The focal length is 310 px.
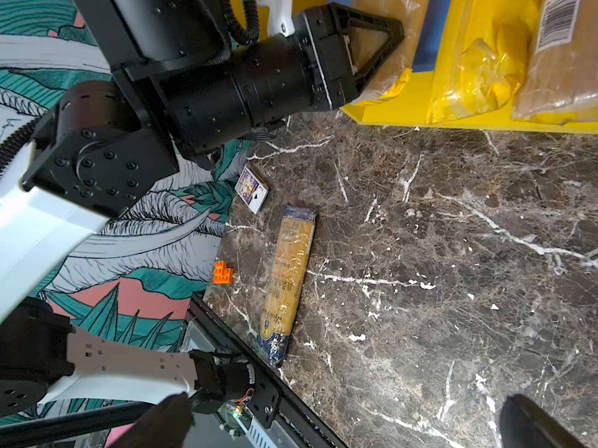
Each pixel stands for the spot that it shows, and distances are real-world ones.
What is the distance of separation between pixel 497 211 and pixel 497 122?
0.11 meters

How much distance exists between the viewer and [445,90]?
244 mm

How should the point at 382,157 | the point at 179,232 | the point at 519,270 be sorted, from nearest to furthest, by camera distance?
the point at 519,270 → the point at 382,157 → the point at 179,232

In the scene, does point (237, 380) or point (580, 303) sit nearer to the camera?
point (580, 303)

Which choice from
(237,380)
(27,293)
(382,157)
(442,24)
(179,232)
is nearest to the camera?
(27,293)

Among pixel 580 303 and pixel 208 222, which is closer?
pixel 580 303

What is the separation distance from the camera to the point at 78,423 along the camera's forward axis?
29.46 inches

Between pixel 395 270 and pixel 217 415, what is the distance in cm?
46.7

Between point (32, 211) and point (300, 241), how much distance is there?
0.38 metres

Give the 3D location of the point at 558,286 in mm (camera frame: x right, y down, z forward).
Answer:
(273, 61, 289)

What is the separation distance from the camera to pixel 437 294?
0.38 metres

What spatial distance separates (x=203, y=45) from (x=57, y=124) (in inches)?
4.39

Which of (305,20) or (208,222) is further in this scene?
(208,222)

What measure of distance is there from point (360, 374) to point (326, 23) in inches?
16.18

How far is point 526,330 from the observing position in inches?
11.93

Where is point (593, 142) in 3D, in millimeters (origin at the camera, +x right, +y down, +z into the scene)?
(313, -81, 290)

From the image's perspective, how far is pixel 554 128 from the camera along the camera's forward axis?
0.32m

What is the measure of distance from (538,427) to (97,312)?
843 millimetres

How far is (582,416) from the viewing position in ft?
0.84

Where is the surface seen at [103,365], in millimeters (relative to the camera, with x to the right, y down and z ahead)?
(-226, 156, 399)

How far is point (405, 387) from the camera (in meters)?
0.39

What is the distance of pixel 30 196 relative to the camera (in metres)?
0.22

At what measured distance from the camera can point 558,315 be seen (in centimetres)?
28.5
